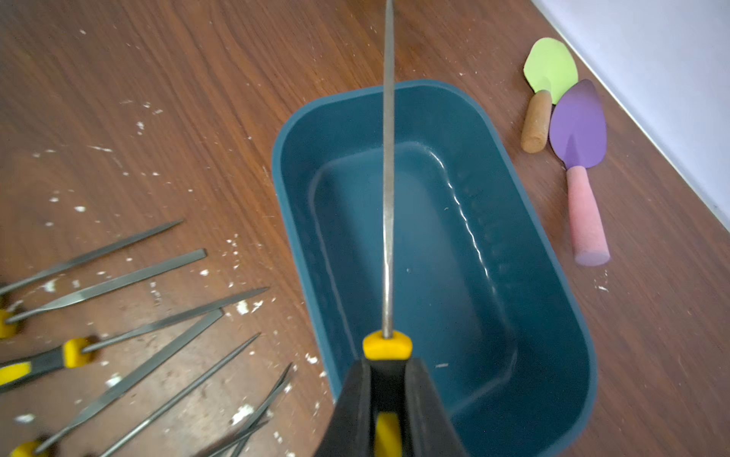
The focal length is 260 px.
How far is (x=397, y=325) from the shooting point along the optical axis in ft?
0.70

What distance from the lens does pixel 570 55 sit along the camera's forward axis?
34.4 centimetres

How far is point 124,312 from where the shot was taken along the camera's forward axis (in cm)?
18.6

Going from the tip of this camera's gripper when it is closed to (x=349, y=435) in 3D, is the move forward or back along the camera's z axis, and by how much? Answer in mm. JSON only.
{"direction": "back", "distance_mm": 36}

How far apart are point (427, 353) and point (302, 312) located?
0.350 ft

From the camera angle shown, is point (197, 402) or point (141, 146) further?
point (141, 146)

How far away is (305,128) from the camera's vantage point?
0.611ft

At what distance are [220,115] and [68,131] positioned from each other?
4.59 inches

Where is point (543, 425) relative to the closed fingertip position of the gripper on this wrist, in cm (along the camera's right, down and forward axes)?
(10.5, 6.6, 6.9)

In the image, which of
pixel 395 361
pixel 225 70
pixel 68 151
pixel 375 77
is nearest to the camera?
pixel 395 361

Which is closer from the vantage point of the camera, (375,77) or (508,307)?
(508,307)

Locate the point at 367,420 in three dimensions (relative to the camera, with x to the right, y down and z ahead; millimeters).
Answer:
(-1, 45, 65)

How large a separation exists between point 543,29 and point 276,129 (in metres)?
0.40

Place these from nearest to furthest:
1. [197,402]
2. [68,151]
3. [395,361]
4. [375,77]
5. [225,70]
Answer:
[395,361] < [197,402] < [68,151] < [225,70] < [375,77]

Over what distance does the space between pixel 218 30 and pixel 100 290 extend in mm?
252

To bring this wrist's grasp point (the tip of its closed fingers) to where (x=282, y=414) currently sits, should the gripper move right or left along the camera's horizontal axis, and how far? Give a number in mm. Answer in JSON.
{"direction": "left", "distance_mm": 70}

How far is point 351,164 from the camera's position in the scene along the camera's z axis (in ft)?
0.79

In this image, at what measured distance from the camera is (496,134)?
19.8 cm

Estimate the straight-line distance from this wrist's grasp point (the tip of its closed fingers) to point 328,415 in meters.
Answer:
0.13

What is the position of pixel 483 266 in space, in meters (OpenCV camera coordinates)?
(0.103, 0.032, 0.236)

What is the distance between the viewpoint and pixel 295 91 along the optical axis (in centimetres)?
26.6

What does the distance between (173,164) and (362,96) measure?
0.570 feet

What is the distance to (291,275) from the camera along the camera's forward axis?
0.699 ft

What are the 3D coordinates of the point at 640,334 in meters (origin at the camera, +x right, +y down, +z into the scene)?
(0.275, 0.101, 0.261)

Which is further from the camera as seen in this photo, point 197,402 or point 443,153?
point 443,153

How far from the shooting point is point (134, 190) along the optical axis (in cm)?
21.0
